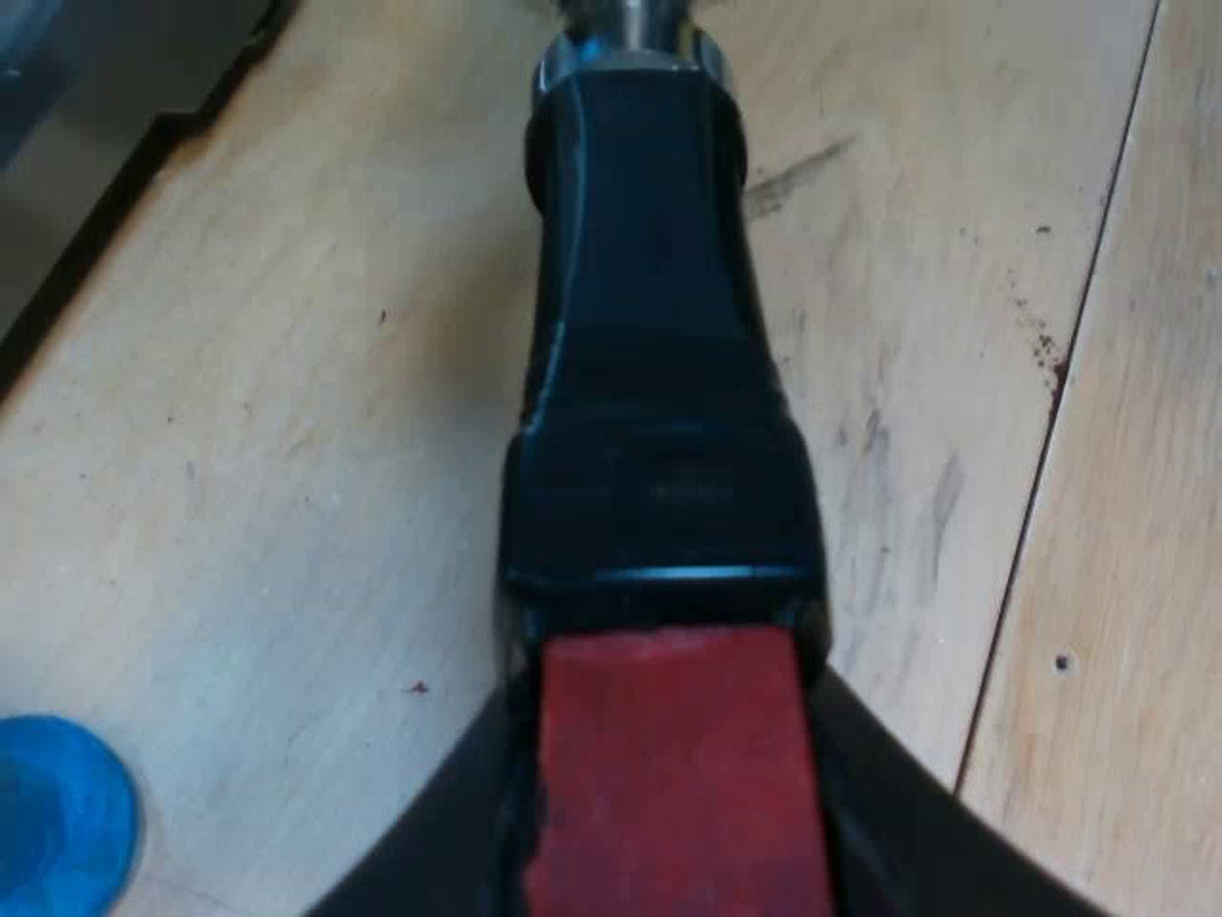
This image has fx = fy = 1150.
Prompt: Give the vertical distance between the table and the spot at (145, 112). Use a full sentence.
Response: Relative to the table, the height of the spot at (145, 112) is 3.0 cm.

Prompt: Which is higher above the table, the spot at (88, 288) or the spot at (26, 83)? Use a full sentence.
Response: Of the spot at (88, 288) and the spot at (26, 83), the spot at (26, 83) is higher.

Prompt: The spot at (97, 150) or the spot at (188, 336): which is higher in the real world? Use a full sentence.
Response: The one that's higher is the spot at (97, 150).

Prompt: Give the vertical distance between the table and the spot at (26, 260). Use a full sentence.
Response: Relative to the table, the height of the spot at (26, 260) is 3.2 cm.

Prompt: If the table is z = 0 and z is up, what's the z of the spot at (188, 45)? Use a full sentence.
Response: Measured up from the table, the spot at (188, 45) is at 3.3 cm.

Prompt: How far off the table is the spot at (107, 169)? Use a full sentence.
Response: Measured up from the table, the spot at (107, 169) is at 2.9 cm.

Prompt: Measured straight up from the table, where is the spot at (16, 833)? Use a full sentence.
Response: The spot at (16, 833) is 3.3 cm above the table.

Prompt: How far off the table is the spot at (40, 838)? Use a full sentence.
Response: Relative to the table, the height of the spot at (40, 838) is 2.4 cm.

